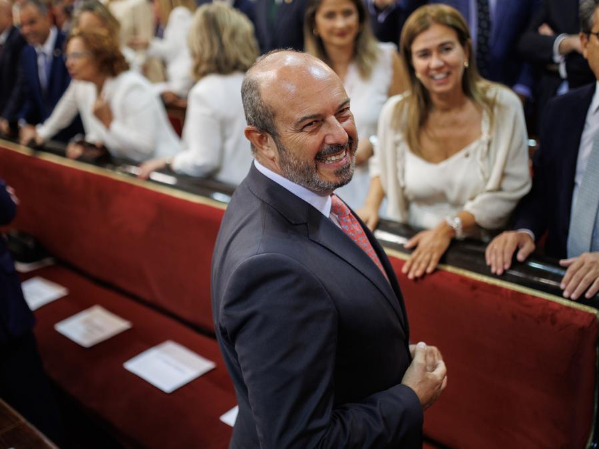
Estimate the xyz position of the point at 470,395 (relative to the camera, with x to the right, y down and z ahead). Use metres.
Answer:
(0.49, 0.49, 1.77)

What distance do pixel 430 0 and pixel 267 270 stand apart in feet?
10.3

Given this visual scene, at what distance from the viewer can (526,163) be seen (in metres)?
2.02

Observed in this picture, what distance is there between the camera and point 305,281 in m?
1.03

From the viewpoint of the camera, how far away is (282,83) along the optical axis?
3.58ft

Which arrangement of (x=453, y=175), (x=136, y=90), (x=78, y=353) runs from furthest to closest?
(x=136, y=90) > (x=78, y=353) > (x=453, y=175)

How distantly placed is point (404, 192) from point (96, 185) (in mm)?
1566

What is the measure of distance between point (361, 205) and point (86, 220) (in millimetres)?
1407

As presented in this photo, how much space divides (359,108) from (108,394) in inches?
61.8

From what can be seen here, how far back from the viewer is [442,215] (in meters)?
2.19

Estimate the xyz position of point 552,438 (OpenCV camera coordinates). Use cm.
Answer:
(66, 56, 163)

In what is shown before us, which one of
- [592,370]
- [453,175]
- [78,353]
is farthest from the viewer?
[78,353]

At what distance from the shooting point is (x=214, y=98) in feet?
8.94

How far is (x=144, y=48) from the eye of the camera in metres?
5.18

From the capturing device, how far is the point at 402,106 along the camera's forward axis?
7.08 ft

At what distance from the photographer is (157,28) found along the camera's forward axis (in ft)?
18.8

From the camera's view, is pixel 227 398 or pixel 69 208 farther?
pixel 69 208

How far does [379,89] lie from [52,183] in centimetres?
182

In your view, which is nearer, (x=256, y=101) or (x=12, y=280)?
(x=256, y=101)

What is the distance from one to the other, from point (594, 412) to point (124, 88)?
246 cm

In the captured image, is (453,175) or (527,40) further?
(527,40)

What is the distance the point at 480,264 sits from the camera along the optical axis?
1712 millimetres

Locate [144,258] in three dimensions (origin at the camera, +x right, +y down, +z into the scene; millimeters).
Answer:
(-719, 157, 2853)
